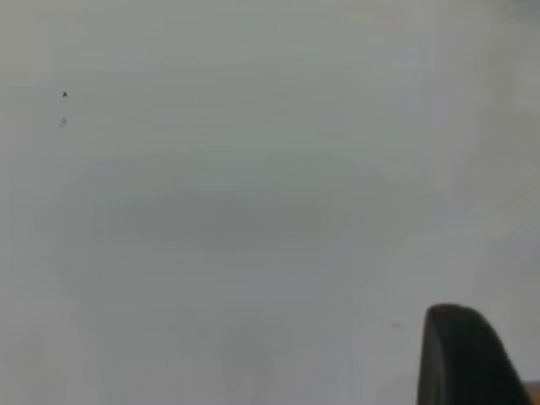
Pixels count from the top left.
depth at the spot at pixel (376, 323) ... 0.483 metres
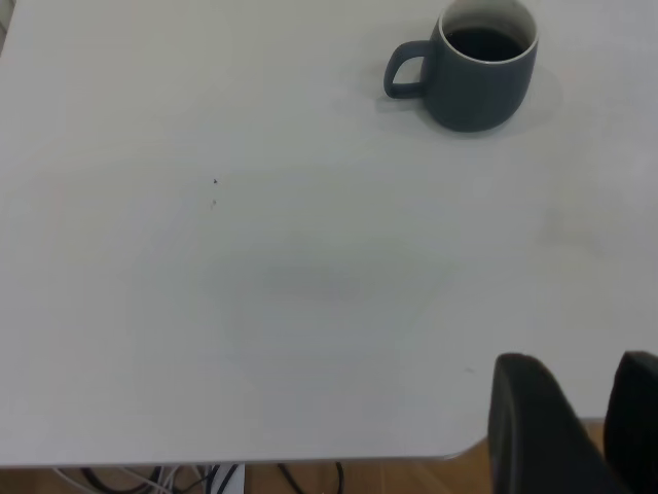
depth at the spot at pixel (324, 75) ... 0.601 metres
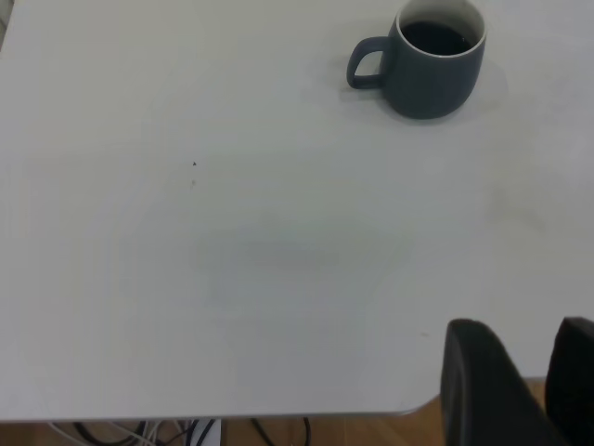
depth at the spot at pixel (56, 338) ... 0.477 metres
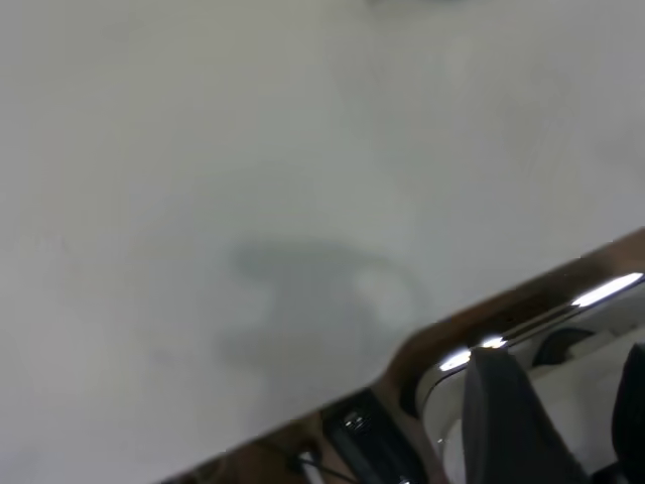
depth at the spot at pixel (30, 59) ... 0.527 metres
